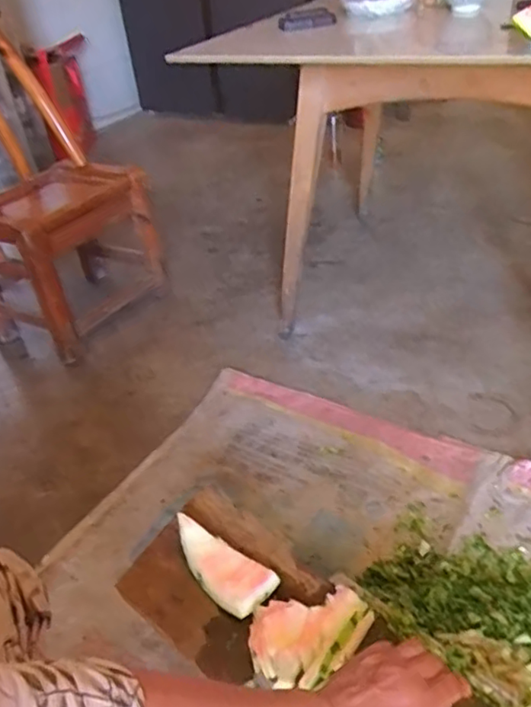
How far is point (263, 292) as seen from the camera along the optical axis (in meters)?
1.56

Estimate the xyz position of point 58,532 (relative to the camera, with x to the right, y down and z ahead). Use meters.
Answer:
(-0.340, 0.294, 0.994)

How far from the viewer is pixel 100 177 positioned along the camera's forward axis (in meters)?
1.43

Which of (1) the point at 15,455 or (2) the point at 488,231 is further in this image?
(2) the point at 488,231

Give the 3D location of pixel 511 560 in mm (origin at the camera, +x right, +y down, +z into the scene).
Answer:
(362, 305, 865)

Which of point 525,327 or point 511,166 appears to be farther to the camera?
point 511,166

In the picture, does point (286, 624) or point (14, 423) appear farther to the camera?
point (14, 423)

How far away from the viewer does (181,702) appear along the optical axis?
365 millimetres

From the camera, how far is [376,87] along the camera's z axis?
1.10m

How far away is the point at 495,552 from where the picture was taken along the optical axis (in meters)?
0.88

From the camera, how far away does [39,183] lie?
59.02 inches

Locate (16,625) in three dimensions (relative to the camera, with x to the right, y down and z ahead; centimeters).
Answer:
(-16.9, 18.6, 41.1)

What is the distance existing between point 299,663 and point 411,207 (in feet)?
5.10

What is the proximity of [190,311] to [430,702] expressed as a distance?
3.905 ft

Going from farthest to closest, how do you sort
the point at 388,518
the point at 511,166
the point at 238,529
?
1. the point at 511,166
2. the point at 388,518
3. the point at 238,529

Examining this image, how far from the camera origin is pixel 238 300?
162.5cm

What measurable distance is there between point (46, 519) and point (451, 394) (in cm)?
79.4

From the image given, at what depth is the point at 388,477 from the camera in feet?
3.38

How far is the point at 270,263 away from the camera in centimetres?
172.5

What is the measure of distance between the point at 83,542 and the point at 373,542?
459 millimetres

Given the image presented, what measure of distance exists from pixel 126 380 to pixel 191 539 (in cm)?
73.7

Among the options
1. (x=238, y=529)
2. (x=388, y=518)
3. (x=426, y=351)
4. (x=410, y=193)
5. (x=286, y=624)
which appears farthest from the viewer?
(x=410, y=193)

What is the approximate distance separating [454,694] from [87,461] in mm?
833
